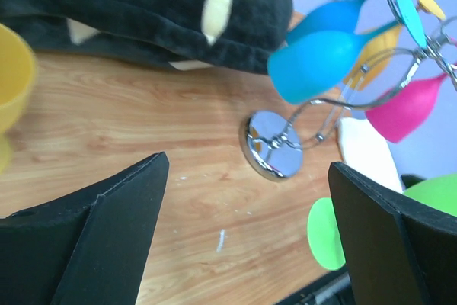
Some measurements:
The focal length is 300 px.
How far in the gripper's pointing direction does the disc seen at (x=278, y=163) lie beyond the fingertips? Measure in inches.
9.0 in
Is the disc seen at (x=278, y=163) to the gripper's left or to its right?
Right
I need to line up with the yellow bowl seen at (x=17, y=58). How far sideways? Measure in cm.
Left 18.4 cm
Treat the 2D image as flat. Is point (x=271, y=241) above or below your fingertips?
Below
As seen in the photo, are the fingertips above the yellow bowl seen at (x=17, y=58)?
No
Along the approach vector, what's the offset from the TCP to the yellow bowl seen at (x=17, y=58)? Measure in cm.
10.6 cm
